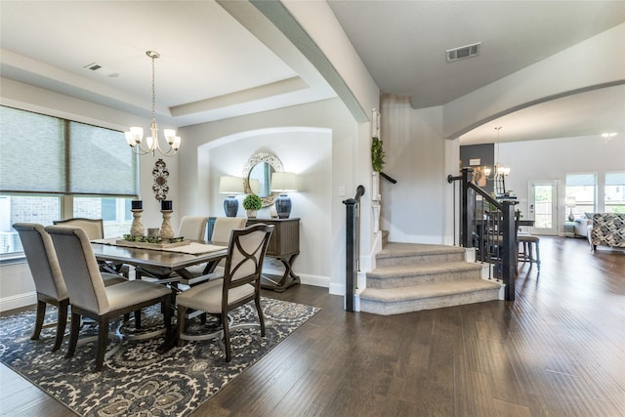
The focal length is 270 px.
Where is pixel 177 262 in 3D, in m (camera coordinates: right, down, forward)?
(-1.00, 0.40, 2.03)

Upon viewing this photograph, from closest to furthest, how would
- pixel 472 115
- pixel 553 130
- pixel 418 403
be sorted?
pixel 418 403, pixel 472 115, pixel 553 130

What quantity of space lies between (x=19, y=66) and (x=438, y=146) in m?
5.28

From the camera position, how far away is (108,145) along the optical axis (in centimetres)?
406

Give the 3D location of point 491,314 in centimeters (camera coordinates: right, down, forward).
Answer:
(189, 113, 289)

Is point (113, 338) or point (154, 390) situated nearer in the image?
point (154, 390)

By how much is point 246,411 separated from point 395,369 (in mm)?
1047

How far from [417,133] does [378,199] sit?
1.50 m

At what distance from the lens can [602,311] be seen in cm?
297

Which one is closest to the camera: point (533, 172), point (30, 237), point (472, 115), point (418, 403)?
point (418, 403)

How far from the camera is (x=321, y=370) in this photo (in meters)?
1.95

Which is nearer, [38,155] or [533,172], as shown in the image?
[38,155]

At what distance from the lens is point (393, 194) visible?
4496mm

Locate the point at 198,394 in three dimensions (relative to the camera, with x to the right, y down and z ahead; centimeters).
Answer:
(-70, 115, 169)

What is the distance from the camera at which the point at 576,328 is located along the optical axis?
2.56 m

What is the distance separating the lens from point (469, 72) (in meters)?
3.21

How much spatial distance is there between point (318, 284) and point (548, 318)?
262 cm

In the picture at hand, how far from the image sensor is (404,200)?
14.5 ft

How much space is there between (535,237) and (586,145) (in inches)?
286

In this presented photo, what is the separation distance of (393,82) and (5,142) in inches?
184

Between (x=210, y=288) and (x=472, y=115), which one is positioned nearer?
(x=210, y=288)

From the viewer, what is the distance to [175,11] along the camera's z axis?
222 centimetres

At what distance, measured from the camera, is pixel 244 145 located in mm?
4723
